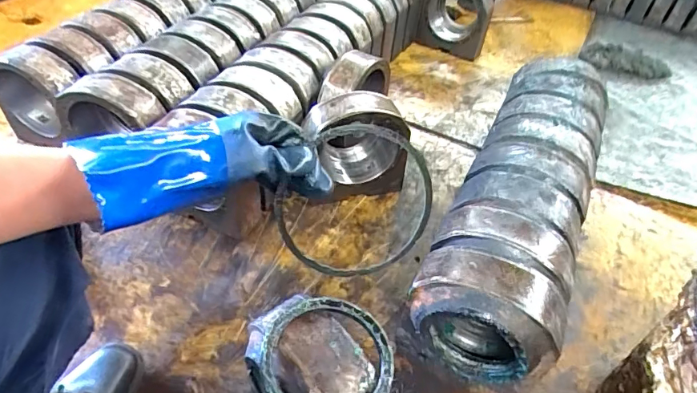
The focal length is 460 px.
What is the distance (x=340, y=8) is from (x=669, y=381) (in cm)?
110.3

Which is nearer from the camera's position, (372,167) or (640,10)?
(372,167)

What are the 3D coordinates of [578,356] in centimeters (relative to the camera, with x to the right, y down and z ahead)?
(41.5, 28.9, 83.6)

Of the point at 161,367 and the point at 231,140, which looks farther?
the point at 161,367

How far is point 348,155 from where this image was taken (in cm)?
112.0

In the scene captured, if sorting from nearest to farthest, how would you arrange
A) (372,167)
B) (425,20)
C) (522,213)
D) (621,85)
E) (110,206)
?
(110,206) → (522,213) → (372,167) → (621,85) → (425,20)

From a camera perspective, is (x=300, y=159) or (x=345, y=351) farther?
(x=345, y=351)

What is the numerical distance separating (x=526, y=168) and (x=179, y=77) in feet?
2.433

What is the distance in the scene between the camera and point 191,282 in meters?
0.902

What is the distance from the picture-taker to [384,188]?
109.6 centimetres

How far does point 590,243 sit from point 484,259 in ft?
1.574

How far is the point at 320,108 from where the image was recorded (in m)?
0.989

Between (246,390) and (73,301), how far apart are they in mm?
373

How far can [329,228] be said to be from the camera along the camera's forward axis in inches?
40.06

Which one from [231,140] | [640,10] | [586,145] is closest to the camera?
[231,140]

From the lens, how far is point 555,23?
1.812 meters

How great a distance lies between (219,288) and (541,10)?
5.653ft

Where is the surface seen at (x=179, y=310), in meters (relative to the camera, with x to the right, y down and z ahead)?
(-0.314, 0.212, 0.857)

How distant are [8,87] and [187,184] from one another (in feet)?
2.841

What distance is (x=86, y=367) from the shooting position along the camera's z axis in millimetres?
703

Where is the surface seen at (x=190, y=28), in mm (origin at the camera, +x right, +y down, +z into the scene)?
(-374, -397, 1093)

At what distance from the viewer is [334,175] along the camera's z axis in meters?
1.073

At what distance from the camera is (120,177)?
356 millimetres
